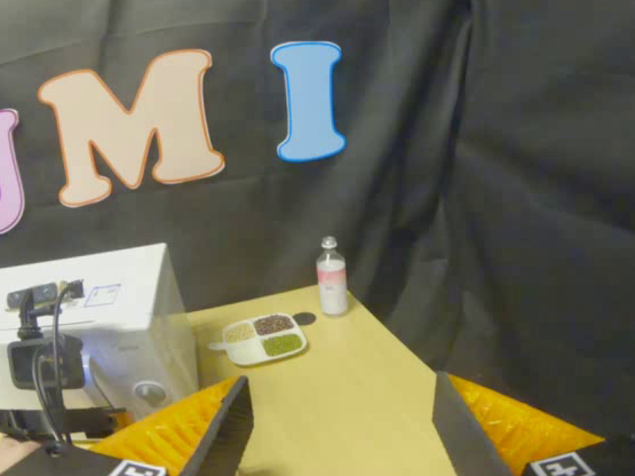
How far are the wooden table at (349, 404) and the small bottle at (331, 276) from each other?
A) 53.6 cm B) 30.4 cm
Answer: B)
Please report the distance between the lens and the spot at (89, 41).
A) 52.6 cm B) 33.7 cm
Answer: A)
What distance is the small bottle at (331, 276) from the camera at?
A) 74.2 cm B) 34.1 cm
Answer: A)
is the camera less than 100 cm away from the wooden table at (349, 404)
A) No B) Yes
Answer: B)
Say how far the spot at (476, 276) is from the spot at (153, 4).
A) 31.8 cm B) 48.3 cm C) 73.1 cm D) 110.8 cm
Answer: D)
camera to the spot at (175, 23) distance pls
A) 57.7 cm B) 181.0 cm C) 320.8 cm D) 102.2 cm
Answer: A)
